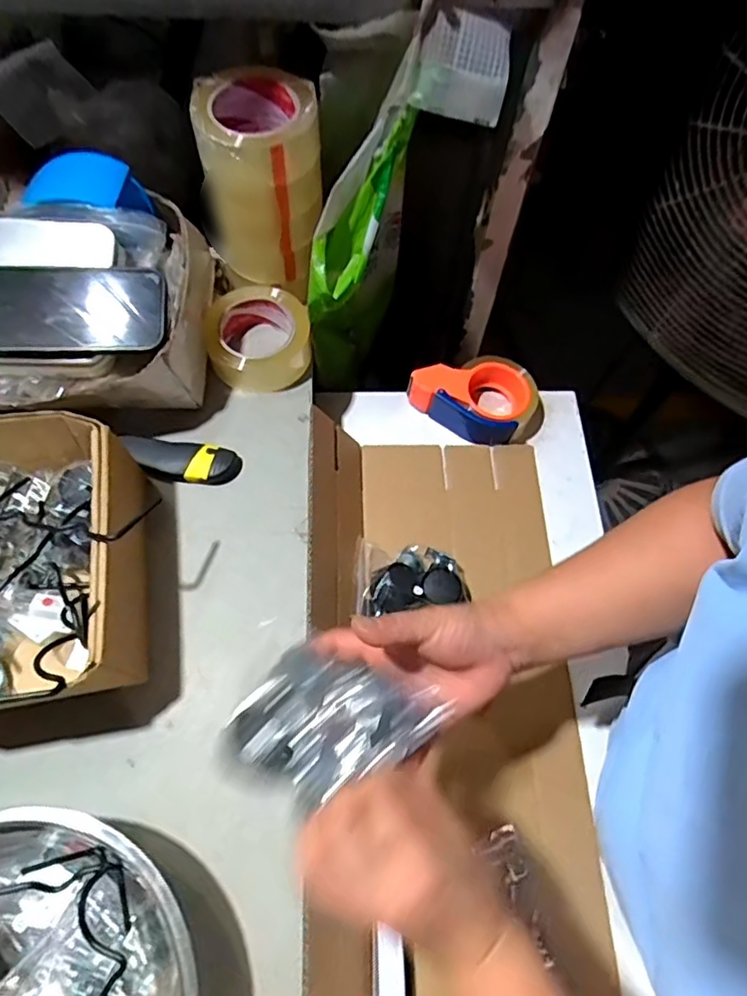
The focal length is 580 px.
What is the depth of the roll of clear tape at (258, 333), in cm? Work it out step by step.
Edge pixels: (258, 286), (258, 393)
Physical span ≈ 11.9 cm
Apparent span = 393 - 286 = 107 px
Depth = focal length · physical span / apparent span = 580 · 11.9 / 107 = 64.5 cm
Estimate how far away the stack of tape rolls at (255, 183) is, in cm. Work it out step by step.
Edge pixels: (252, 67), (264, 286)
Physical span ≈ 22.7 cm
Apparent span = √((264 - 252)² + (286 - 67)²) = 219 px
Depth = focal length · physical span / apparent span = 580 · 22.7 / 219 = 60.1 cm
